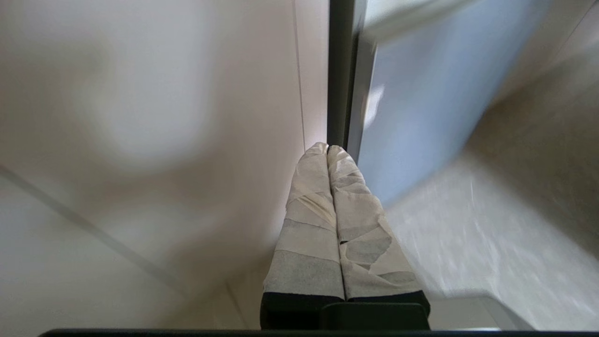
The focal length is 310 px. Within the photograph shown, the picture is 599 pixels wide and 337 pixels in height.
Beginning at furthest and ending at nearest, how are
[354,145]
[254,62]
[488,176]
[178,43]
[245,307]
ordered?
[488,176] → [245,307] → [354,145] → [254,62] → [178,43]

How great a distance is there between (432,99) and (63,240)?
831mm

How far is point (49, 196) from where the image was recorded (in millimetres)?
482

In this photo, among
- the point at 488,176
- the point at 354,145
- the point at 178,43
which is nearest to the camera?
the point at 178,43

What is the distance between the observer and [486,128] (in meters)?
1.356

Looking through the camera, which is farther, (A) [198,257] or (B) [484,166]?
(B) [484,166]

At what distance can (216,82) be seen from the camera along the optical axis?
496 mm

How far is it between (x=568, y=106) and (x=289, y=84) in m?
1.492

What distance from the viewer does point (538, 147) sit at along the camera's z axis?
50.62 inches

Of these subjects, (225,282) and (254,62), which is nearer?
(254,62)

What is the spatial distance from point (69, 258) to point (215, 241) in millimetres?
329

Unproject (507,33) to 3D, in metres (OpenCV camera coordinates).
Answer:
(0.512, -0.322, 0.742)

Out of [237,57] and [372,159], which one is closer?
[237,57]

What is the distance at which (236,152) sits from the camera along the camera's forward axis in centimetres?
63.9

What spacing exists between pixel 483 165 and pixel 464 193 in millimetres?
165

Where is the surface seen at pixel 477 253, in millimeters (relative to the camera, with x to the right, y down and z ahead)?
(639, 299, 1078)

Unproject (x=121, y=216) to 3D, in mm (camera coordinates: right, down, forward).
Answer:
(-332, 91, 595)

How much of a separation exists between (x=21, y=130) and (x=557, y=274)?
1434 mm

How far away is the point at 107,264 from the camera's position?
0.673 meters

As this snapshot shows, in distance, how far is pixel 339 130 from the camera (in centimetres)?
77.8

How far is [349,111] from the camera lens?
70.0 cm

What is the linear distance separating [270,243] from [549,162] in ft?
3.821

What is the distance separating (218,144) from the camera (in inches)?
23.47
